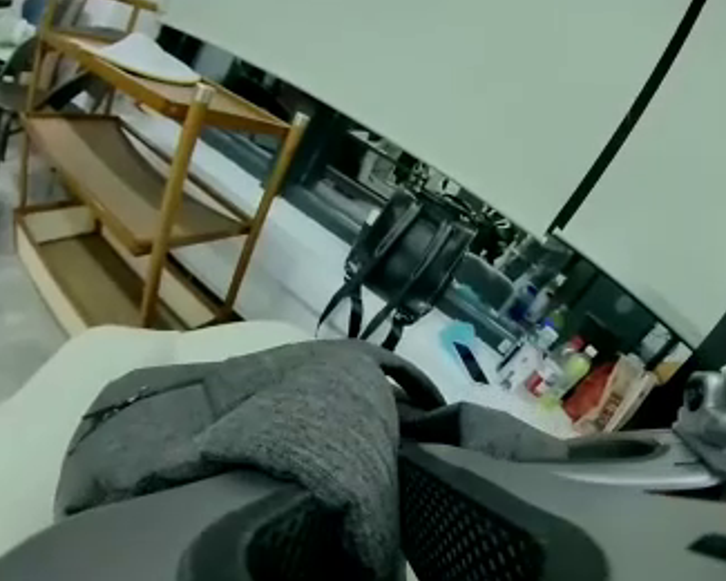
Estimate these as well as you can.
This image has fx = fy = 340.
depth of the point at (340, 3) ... 32 in
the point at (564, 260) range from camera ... 38 in
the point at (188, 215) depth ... 24 in
